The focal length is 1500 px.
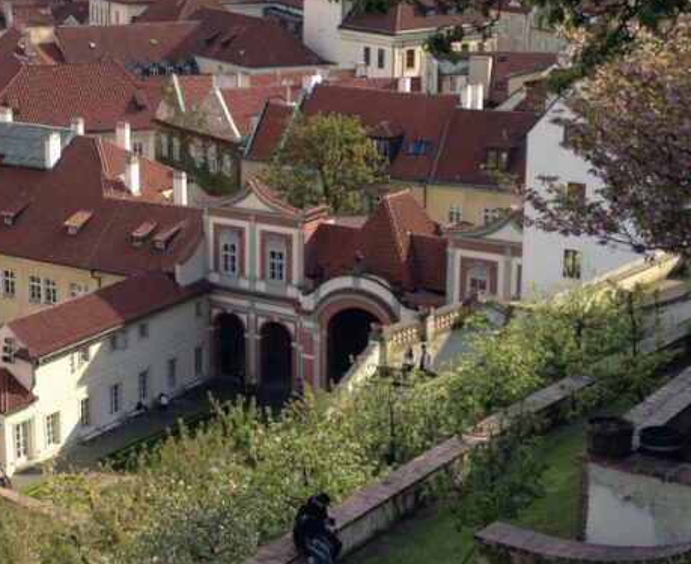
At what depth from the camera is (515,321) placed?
2528 centimetres

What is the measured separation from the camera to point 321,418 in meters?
23.5

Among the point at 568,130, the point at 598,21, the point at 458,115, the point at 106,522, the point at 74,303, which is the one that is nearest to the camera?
the point at 598,21

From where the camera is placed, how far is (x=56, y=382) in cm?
4185

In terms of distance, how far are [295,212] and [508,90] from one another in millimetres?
19580

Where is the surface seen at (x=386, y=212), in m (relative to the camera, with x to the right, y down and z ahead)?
(1.22, -2.08, 45.32)

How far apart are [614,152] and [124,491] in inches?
463

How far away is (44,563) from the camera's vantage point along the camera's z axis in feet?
74.9

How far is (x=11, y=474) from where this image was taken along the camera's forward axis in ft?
132

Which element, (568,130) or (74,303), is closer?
(568,130)

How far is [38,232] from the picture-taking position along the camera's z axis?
49325 millimetres

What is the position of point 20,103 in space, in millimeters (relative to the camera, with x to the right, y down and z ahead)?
(-14678, -8084, 67761)

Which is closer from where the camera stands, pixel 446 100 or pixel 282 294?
pixel 282 294

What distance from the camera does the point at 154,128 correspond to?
222 feet

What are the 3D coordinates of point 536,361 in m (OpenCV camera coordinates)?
(2.85, 1.19, 22.51)

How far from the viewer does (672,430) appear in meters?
13.9

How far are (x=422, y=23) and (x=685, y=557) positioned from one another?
6905 cm

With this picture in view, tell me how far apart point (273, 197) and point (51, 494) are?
763 inches

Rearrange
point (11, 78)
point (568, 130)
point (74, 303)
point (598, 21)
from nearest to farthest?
point (598, 21)
point (568, 130)
point (74, 303)
point (11, 78)

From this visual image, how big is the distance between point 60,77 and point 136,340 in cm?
2815

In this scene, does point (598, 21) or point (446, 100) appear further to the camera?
point (446, 100)

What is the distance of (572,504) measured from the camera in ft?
54.9

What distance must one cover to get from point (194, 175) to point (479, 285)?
24.1 meters
